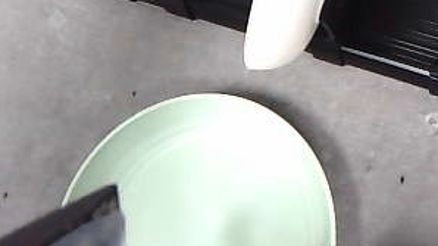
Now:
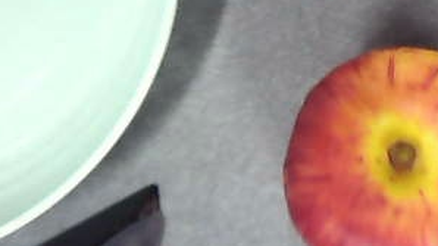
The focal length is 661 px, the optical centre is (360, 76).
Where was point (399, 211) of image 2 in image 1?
out of view
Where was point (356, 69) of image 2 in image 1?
out of view
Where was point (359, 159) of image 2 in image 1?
out of view
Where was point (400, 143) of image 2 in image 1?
out of view
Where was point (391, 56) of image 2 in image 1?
out of view
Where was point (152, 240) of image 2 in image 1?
on the gripper
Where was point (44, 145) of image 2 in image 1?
out of view
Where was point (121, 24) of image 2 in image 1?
out of view
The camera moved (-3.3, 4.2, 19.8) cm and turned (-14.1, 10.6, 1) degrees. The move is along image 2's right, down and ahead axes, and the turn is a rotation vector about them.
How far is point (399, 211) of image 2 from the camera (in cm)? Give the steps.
Same point in image 1: out of view, so can't triangulate
Depth ≈ 17.1 cm
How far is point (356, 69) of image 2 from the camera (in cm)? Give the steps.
Same point in image 1: out of view, so can't triangulate
Depth ≈ 18.2 cm
